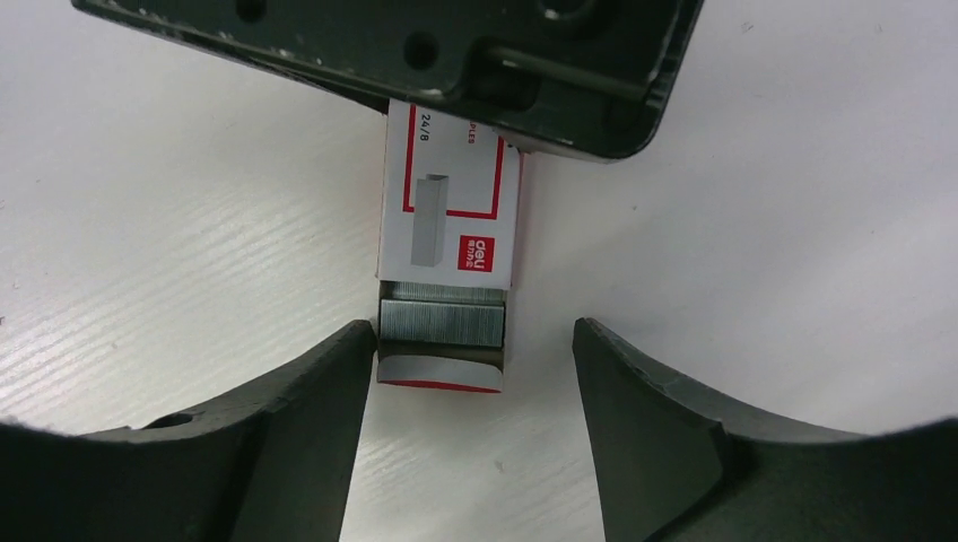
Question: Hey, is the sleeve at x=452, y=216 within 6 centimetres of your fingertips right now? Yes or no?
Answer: yes

